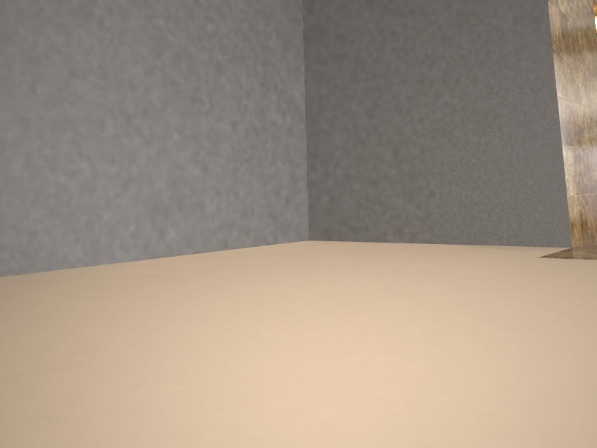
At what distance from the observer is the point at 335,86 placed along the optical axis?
551 centimetres

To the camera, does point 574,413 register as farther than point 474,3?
No

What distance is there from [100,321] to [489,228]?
3.28 meters

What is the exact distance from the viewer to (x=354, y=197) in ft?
17.9

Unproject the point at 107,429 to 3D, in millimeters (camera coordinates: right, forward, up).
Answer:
(-343, 1200, -359)

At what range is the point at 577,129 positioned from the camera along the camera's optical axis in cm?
464

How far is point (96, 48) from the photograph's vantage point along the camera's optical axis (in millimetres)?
3993

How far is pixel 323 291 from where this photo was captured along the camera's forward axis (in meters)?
2.72

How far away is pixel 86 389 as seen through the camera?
144 cm

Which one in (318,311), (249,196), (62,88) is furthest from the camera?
(249,196)

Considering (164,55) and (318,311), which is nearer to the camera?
(318,311)

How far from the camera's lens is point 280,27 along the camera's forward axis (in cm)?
545

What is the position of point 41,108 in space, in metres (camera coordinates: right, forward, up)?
(-1.60, 3.72, 0.71)

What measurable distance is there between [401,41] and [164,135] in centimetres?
216

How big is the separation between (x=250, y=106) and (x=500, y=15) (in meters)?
2.18

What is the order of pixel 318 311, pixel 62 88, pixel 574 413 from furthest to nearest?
pixel 62 88
pixel 318 311
pixel 574 413

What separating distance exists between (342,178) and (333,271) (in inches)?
88.0

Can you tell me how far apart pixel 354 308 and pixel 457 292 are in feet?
1.70

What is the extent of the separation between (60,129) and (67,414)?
2.92 metres

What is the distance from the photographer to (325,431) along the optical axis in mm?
1153

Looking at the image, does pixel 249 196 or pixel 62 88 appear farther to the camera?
pixel 249 196

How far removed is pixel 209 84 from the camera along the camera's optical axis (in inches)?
189

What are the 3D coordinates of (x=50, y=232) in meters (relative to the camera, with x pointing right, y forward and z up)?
(-1.51, 3.84, -0.04)
